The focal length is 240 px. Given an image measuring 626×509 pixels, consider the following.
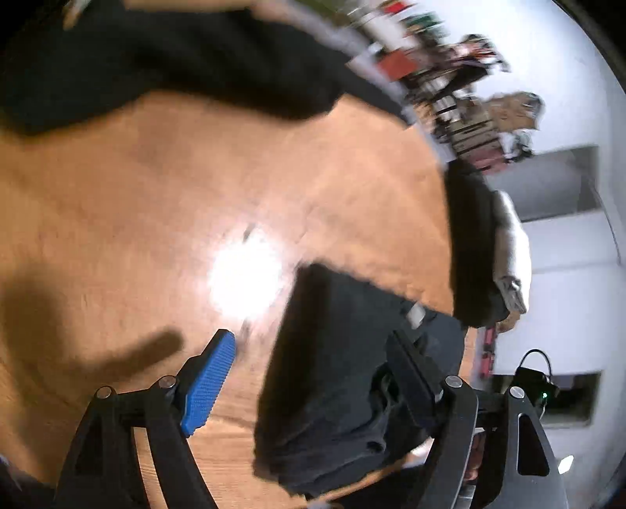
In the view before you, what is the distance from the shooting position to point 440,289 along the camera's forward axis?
35.8cm

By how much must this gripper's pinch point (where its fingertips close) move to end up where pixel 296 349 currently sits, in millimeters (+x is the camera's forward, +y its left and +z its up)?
(48, 9, -29)

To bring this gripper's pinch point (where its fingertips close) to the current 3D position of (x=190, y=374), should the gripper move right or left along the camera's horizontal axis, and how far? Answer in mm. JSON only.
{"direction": "left", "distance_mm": 44}

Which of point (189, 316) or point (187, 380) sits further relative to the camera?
point (189, 316)

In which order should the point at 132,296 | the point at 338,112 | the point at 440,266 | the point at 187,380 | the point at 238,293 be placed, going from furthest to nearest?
the point at 440,266, the point at 338,112, the point at 238,293, the point at 132,296, the point at 187,380

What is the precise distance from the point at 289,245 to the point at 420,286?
0.218 meters

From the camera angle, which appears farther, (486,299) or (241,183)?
(486,299)

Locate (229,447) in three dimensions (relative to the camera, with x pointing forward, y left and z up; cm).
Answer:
(13.5, 5.8, -13.5)

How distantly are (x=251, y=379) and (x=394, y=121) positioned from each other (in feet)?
1.326

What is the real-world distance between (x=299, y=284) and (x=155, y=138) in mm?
152

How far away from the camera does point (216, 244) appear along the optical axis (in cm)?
14.8

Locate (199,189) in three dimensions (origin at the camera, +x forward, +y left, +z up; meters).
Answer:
(0.141, 0.071, 0.050)

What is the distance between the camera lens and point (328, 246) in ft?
0.679

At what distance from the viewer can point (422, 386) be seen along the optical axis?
0.074 meters

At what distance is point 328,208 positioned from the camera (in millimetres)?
211

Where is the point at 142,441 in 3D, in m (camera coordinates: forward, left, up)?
(0.099, 0.110, -0.117)

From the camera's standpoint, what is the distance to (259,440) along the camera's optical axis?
5.91 inches

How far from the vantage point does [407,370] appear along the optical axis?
0.290 feet

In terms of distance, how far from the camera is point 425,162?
379mm

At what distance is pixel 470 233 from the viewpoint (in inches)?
16.19

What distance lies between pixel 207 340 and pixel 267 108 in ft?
0.628

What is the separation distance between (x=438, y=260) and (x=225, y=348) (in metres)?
0.363

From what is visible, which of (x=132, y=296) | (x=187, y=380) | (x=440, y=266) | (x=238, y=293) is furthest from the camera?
(x=440, y=266)

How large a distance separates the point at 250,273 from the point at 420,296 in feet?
0.817

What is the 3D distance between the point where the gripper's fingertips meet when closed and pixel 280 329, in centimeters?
4.7

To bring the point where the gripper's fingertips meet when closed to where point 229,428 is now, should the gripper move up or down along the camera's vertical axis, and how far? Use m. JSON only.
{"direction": "down", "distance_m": 0.081}

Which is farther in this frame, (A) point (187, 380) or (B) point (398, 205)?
(B) point (398, 205)
